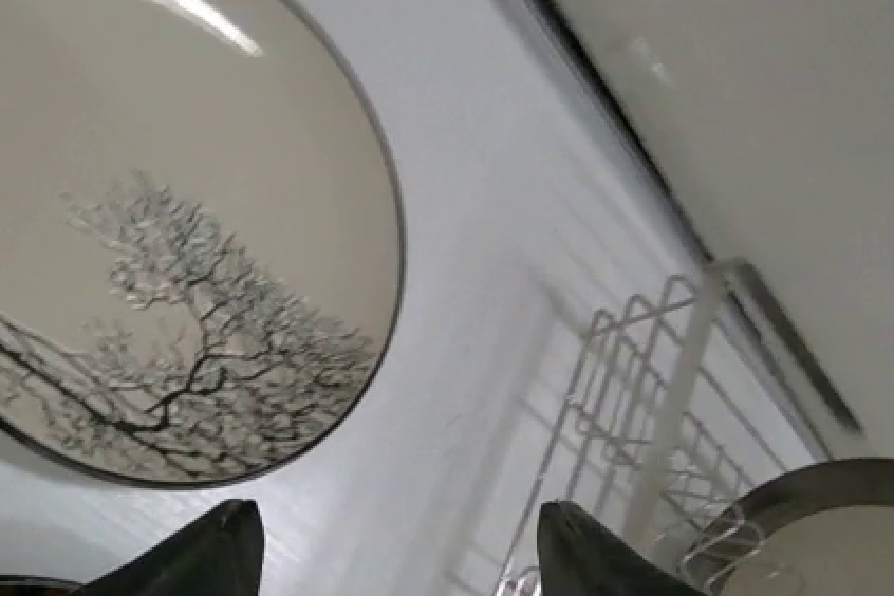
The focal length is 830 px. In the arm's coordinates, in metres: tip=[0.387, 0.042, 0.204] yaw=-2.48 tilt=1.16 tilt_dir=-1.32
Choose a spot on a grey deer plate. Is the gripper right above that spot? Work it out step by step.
Grey deer plate: pixel (123, 170)
Going straight down, the gripper lands at: (47, 514)
Gap right in the picture ~ 0.021 m
Gap up in the picture ~ 0.131 m
Picture right, in the arm's axes = (cos(yaw), sin(yaw)) = (cos(-2.48), sin(-2.48)) = (-0.789, -0.614)
Picture up, in the arm's axes = (-sin(yaw), cos(yaw)) = (0.614, -0.789)
Move = gap right * picture right + gap up * picture up = 0.021 * (-0.789, -0.614) + 0.131 * (0.614, -0.789) = (0.064, -0.116) m
Target = tip + move = (0.387, 0.042) + (0.064, -0.116) = (0.451, -0.074) m
Length of the move = sqrt(0.064**2 + (-0.116)**2) = 0.132 m
Lined up (within 0.02 m)? 0.132 >= 0.02, so no
